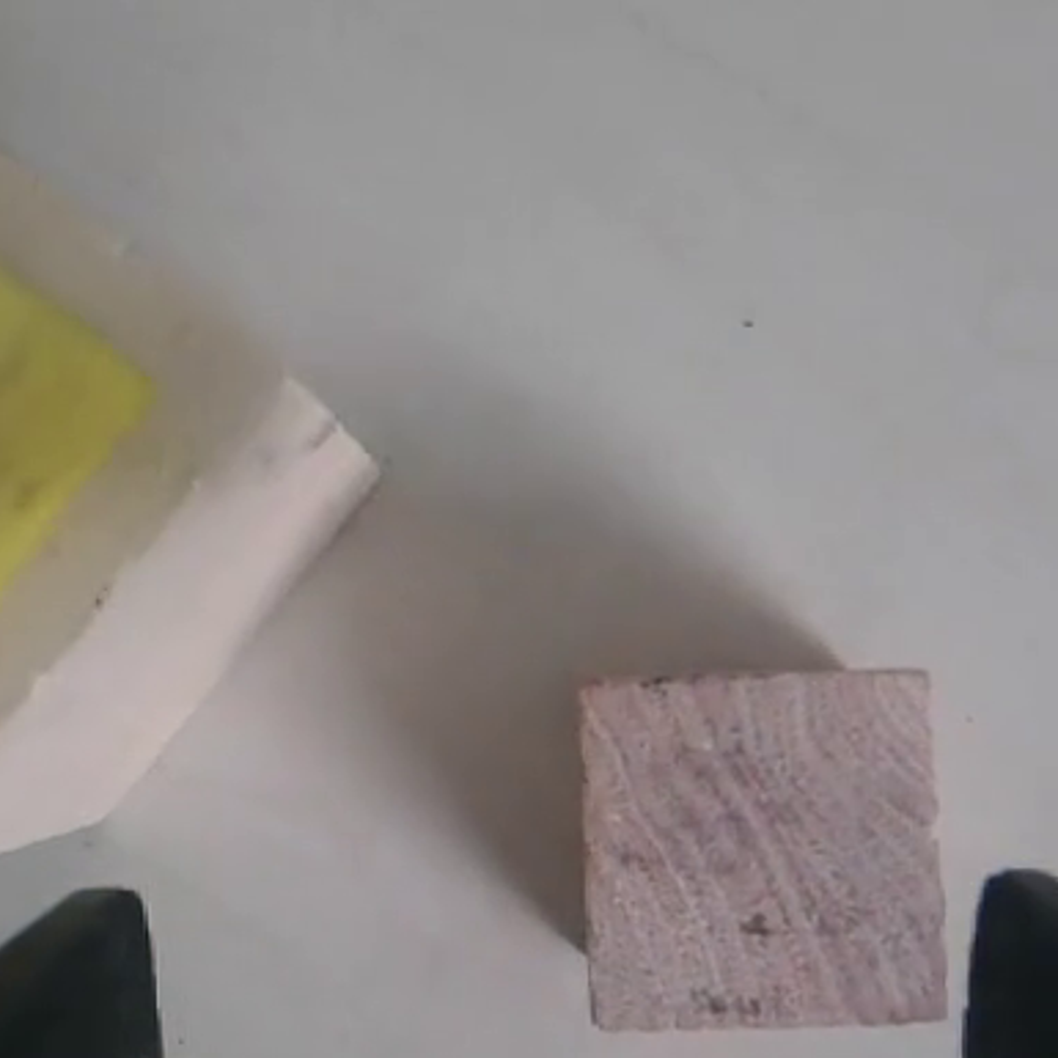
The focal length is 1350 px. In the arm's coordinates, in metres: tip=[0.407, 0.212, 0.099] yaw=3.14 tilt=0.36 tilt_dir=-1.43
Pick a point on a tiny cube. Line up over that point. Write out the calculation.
Tiny cube: at (762, 883)
Where the gripper would land: (574, 843)
Gap right in the picture: about 0.026 m
Gap up in the picture: about -0.005 m
Picture right, in the arm's axes = (cos(yaw), sin(yaw)) = (cos(3.14), sin(3.14)) = (-1.000, 0.002)
Picture up, in the arm's axes = (-sin(yaw), cos(yaw)) = (-0.002, -1.000)
Move = gap right * picture right + gap up * picture up = 0.026 * (-1.000, 0.002) + (-0.005) * (-0.002, -1.000) = (-0.026, 0.005) m
New position = tip + move = (0.407, 0.212) + (-0.026, 0.005) = (0.381, 0.217) m
Length of the move = sqrt((-0.026)^2 + 0.005^2) = 0.026 m
Already lined up (within 0.02 m)? 0.026 >= 0.02, so no
